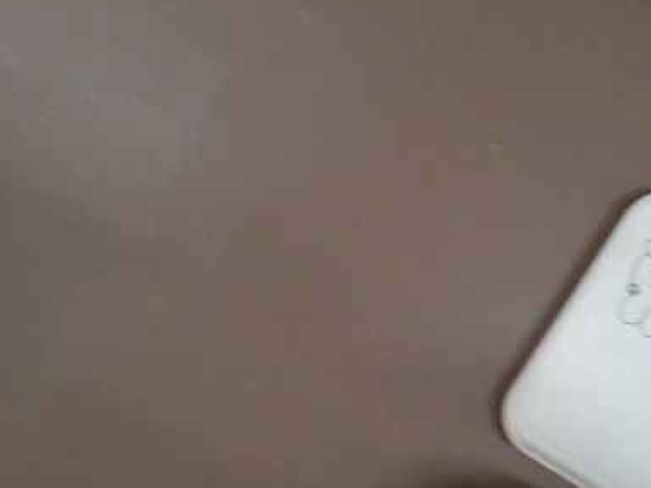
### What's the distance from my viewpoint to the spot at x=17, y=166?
0.469 m

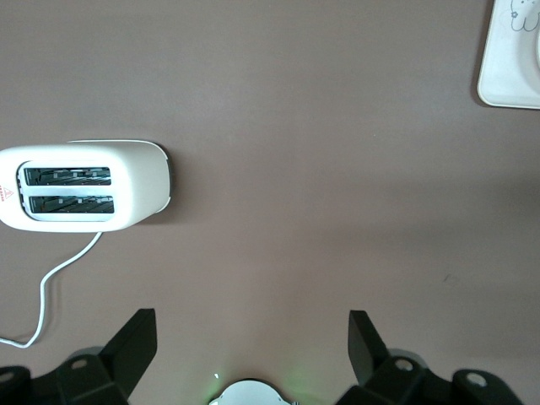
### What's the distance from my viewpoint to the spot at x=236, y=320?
0.674 m

